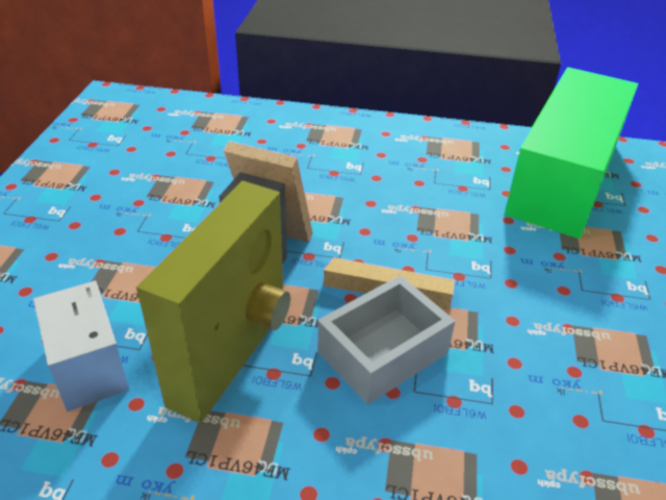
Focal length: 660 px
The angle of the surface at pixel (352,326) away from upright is 0 deg.
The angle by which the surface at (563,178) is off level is 90 deg.
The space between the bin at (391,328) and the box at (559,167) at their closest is 22.5cm.
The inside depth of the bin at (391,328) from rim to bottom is 3.9cm.
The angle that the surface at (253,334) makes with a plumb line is 0 deg.
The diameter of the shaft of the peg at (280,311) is 4.0cm.
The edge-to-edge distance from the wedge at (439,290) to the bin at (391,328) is 1.1cm.
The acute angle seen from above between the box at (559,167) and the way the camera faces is 27 deg.
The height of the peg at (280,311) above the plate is 2.7cm.
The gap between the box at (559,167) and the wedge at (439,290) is 14.7cm.
